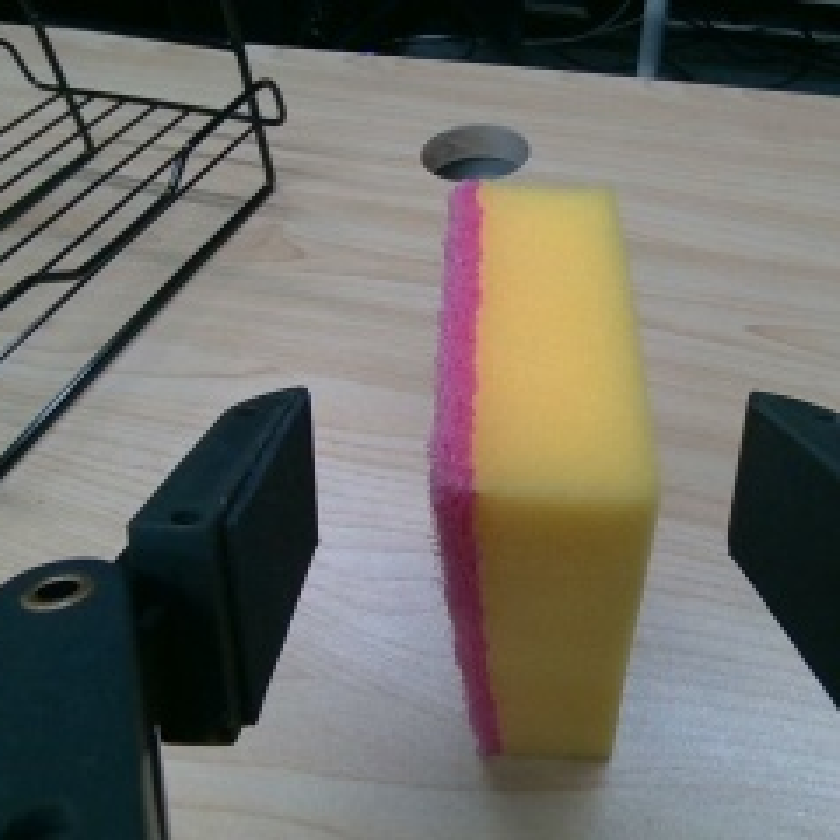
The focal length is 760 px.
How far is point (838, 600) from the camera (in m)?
0.081
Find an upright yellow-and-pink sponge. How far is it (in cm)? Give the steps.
Position in the image: (547, 456)
Edges: (433, 445), (654, 439)
Apparent size = √((654 − 433)² + (445 − 439)²) = 221 px
Real size ≈ 2.9 cm
Depth = focal length × real size ÷ apparent size = 760 × 2.9 ÷ 221 = 10.0 cm
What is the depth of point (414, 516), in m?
0.223
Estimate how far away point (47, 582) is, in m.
0.068
